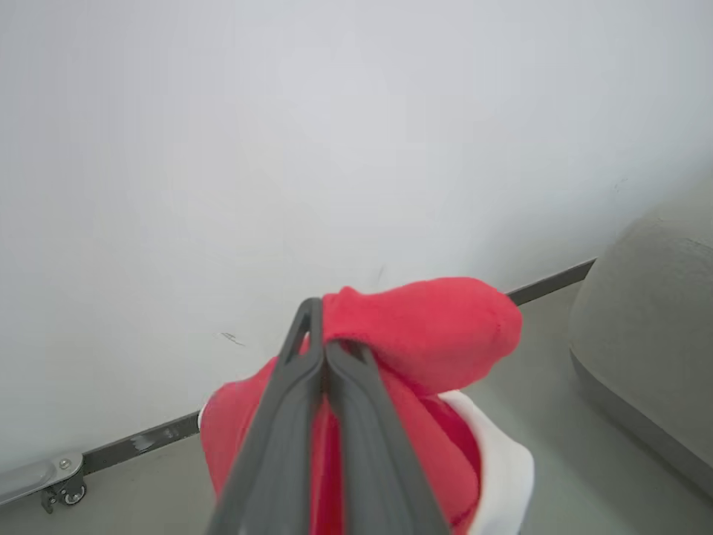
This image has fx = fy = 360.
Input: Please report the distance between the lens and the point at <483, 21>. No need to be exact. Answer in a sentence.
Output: It's about 54 centimeters away.
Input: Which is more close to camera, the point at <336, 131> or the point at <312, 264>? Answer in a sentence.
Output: The point at <336, 131> is closer.
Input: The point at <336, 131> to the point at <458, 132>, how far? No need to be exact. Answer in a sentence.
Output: It comes to 21 centimeters.
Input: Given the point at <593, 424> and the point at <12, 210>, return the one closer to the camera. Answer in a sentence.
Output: The closer one is the point at <12, 210>.
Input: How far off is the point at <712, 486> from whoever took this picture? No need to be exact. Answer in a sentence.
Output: The depth is 45 centimeters.
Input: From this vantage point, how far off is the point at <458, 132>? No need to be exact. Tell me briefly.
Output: 61 centimeters, roughly.
